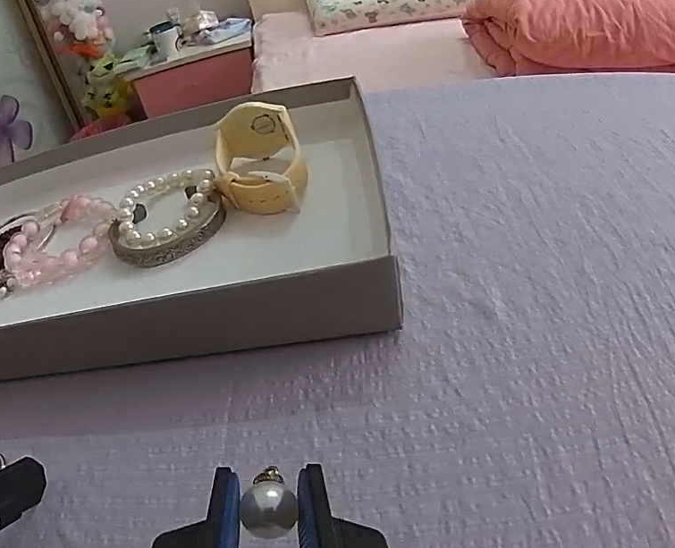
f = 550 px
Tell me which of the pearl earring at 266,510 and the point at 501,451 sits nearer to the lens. The pearl earring at 266,510
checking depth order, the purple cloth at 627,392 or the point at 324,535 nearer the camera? The point at 324,535
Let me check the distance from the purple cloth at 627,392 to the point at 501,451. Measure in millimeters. Approx. 53 mm
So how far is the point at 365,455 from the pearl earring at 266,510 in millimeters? Approx. 65 mm
